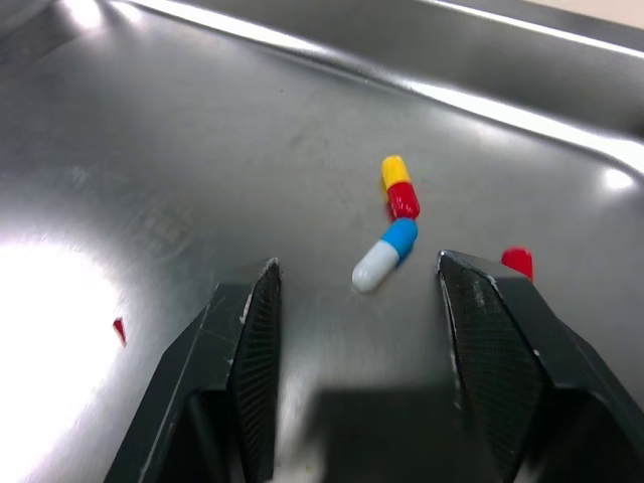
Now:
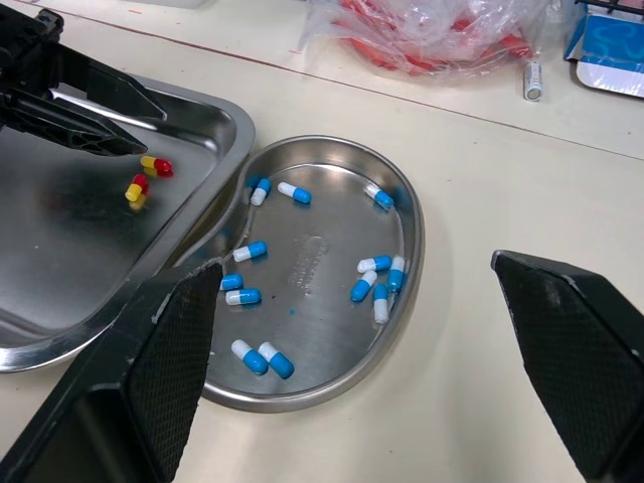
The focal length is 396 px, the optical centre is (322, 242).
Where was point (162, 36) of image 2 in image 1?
out of view
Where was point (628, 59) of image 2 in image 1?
out of view
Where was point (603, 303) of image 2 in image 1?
on the gripper
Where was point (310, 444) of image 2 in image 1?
out of view
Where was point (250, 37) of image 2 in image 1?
out of view
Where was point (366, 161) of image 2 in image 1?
out of view
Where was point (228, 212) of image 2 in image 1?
out of view
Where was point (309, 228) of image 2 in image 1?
out of view
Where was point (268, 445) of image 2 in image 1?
out of view
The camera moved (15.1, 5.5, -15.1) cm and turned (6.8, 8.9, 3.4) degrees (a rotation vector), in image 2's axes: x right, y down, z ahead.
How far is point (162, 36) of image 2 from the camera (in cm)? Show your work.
Match in image 1: out of view, so can't triangulate
Depth by eye ≈ 37.9 cm
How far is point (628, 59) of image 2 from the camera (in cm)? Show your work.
Match in image 1: out of view, so can't triangulate
Depth by eye ≈ 33.4 cm
